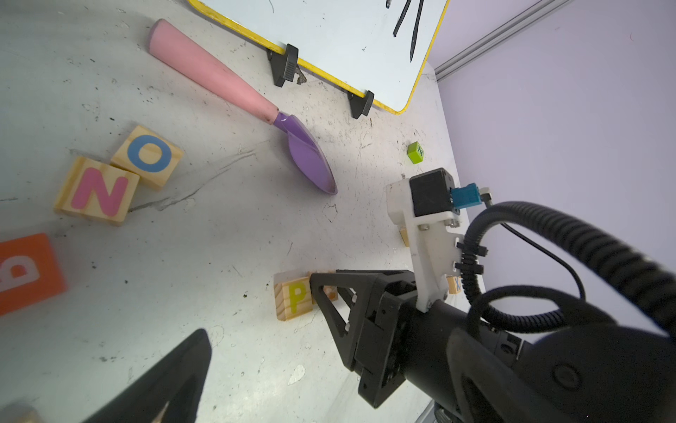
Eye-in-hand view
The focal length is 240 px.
How far are the tips of the gripper jaws from the whiteboard @ (x=339, y=32)? Measure in cm.
30.6cm

In order to align with the block @ (x=99, y=187), should the arm translate left or right?
Left

Along the tool's pointing axis, how far past the tip is the block @ (x=99, y=187)? Measure in cm.
6.4cm

In the end effector frame, what up/down move lines me up with the block @ (x=99, y=187)? Measure in cm.
3.7cm up

